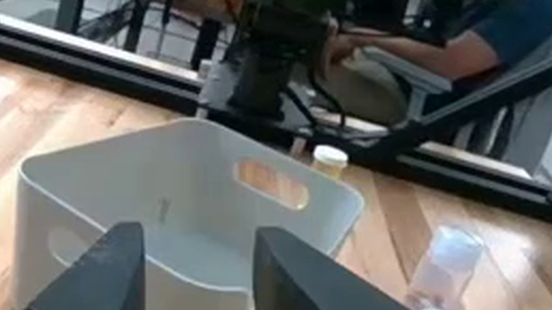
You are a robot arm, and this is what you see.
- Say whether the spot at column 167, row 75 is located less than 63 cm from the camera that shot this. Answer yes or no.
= No.
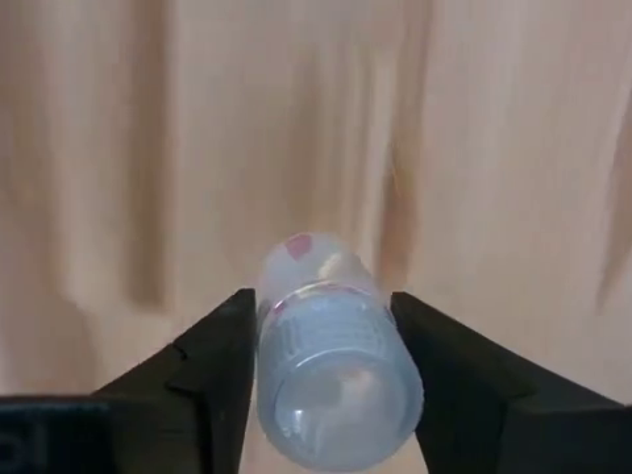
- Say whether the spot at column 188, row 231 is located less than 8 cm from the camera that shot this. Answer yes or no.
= No.
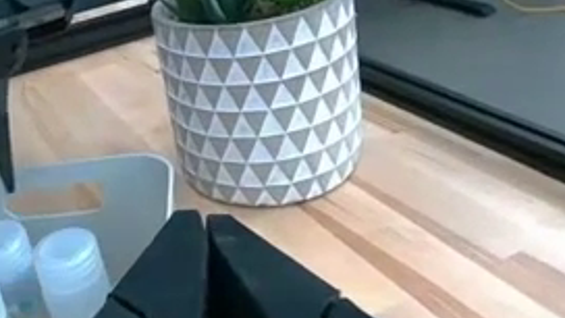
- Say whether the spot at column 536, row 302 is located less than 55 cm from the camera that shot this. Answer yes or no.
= Yes.
